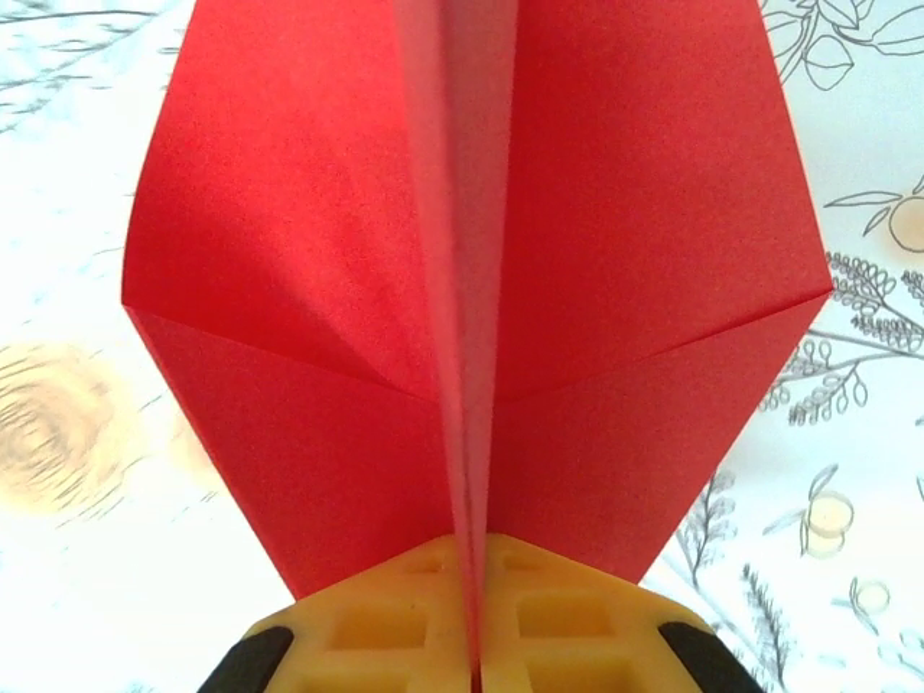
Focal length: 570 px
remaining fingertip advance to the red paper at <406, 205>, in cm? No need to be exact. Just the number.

3

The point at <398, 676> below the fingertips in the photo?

yes

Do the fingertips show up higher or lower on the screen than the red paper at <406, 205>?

lower

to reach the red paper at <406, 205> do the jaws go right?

no

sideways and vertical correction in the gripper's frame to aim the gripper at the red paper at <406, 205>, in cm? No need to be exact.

left: 1; up: 5

